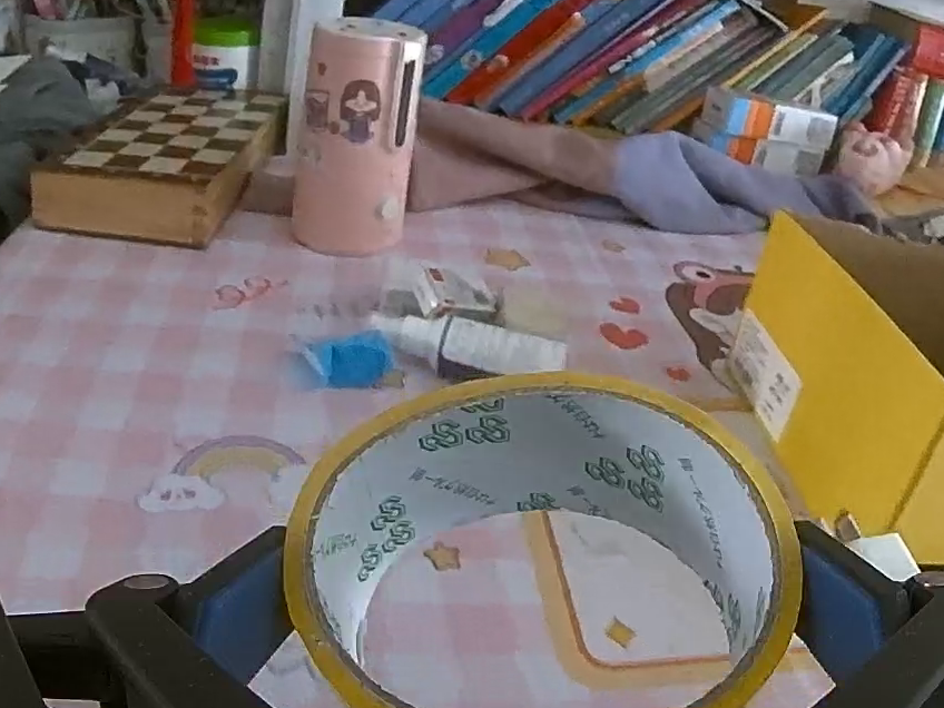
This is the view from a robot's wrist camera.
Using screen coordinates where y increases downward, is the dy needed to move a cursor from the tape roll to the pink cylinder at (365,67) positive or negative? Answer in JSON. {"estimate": "negative"}
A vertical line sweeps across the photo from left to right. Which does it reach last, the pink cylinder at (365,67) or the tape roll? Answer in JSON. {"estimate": "the tape roll"}
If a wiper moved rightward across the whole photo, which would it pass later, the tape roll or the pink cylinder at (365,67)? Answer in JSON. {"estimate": "the tape roll"}
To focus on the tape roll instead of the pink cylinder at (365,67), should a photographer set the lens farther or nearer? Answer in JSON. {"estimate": "nearer"}
